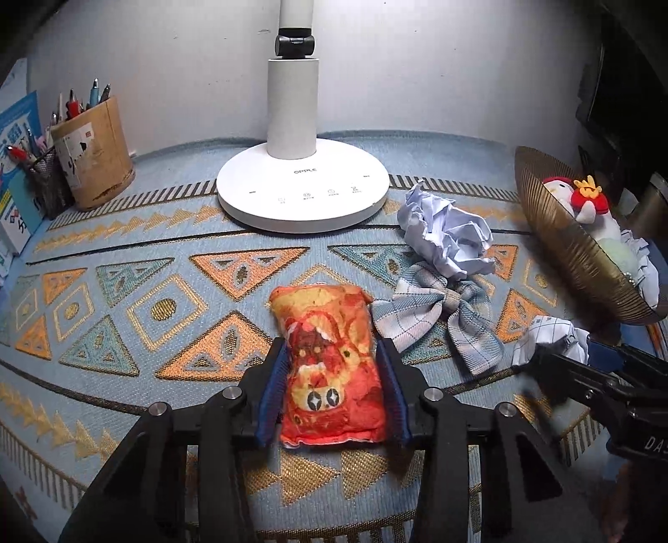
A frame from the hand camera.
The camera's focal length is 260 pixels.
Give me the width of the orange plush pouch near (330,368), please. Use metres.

I'd say 0.038 m.

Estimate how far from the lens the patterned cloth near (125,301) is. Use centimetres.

Maybe 13.5 cm.

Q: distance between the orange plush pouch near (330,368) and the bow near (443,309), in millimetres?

Straight line: 77 mm.

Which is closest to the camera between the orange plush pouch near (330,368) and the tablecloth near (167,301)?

The orange plush pouch is in front.

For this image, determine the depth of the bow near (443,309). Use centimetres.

I'd say 13.7 cm.

